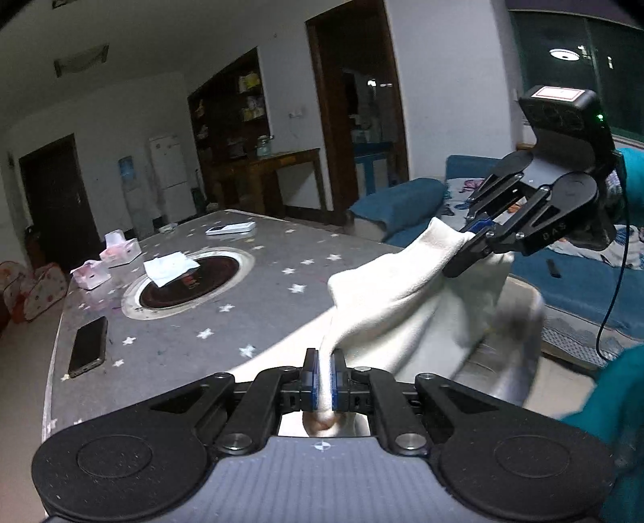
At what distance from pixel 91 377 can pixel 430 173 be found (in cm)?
215.0

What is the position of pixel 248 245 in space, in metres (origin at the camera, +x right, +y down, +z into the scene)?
(-0.190, -0.094, 0.730)

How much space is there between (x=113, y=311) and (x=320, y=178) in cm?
252.8

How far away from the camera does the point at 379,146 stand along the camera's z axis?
331.4 centimetres

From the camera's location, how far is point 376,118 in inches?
144.10

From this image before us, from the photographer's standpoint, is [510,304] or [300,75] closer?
[510,304]

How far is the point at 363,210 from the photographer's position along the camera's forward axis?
57.11 inches

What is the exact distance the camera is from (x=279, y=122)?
2819 millimetres

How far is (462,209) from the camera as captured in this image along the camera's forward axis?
143.9 cm

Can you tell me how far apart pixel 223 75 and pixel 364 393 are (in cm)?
441.2

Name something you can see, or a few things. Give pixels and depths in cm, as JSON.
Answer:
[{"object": "white remote", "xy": [232, 229], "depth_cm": 83.9}, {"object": "phone", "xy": [89, 346], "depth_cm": 39.4}, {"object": "grey star-patterned table", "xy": [226, 322], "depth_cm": 43.0}, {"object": "round inset burner", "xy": [189, 277], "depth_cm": 61.9}, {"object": "blue sofa", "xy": [564, 273], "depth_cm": 93.7}, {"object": "white tissue", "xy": [169, 267], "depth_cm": 67.1}]

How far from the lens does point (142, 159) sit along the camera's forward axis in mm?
3868

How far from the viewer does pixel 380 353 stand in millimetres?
177

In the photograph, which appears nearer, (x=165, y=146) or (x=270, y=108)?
(x=270, y=108)

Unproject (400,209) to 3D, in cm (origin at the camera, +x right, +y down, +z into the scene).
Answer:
(37.9, -36.3, 142.1)

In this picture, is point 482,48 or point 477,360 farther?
point 482,48

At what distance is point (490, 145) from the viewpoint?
153.4cm

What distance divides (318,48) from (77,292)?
2604mm
